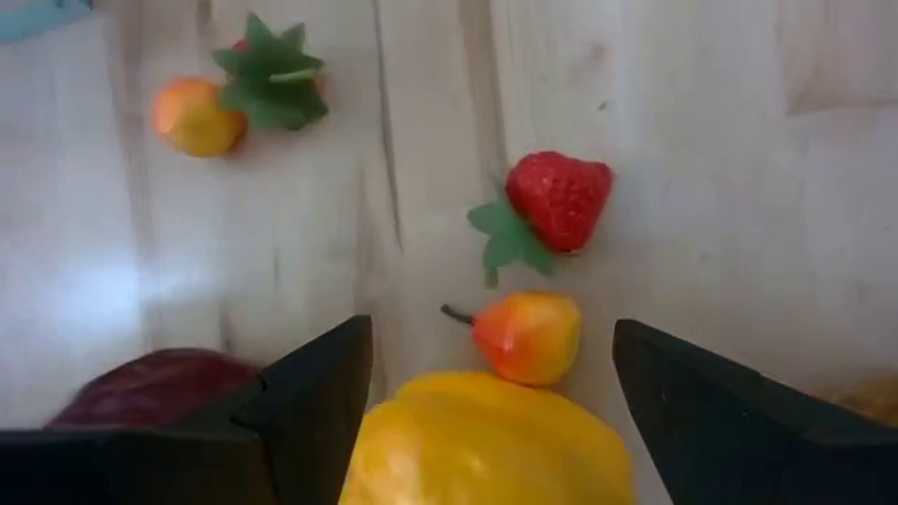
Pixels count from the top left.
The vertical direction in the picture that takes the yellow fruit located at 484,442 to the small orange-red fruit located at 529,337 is up.
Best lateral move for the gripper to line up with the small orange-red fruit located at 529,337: right.
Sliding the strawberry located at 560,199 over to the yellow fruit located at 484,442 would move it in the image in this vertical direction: down.
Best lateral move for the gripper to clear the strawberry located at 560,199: left.
